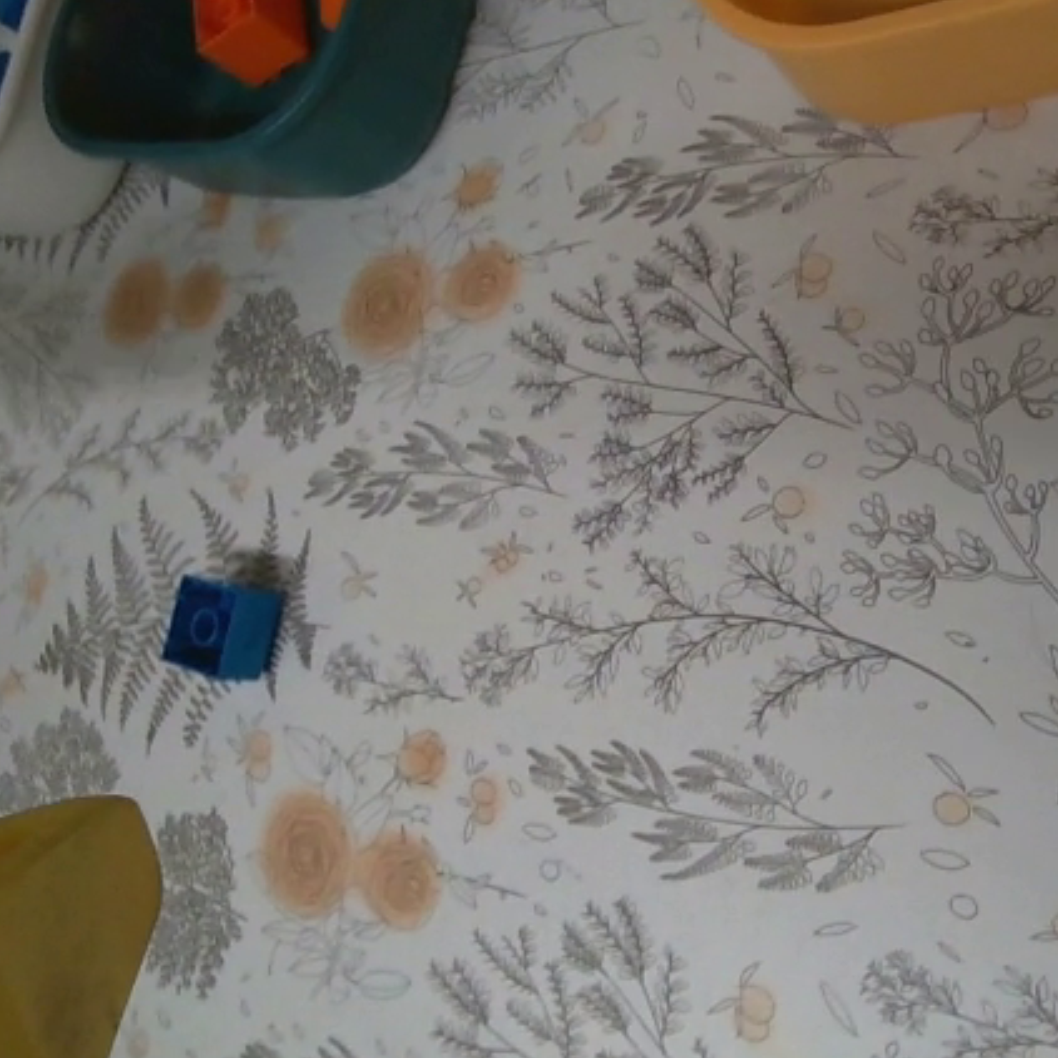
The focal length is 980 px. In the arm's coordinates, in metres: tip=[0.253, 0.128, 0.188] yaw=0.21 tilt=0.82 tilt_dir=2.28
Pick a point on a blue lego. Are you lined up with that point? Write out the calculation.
Blue lego: at (221, 628)
Going straight down, the gripper lands at: (955, 759)
Offset right in the picture ≈ -0.240 m
Offset up in the picture ≈ 0.044 m
Picture right, in the arm's axes = (cos(yaw), sin(yaw)) = (cos(0.21), sin(0.21)) = (0.978, 0.208)
Picture up, in the arm's axes = (-sin(yaw), cos(yaw)) = (-0.208, 0.978)
Move = offset right * picture right + offset up * picture up = -0.240 * (0.978, 0.208) + 0.044 * (-0.208, 0.978) = (-0.244, -0.007) m
New position = tip + move = (0.253, 0.128) + (-0.244, -0.007) = (0.009, 0.121) m
Length of the move = sqrt((-0.244)^2 + (-0.007)^2) = 0.244 m
Lined up (within 0.02 m)? 0.244 >= 0.02, so no
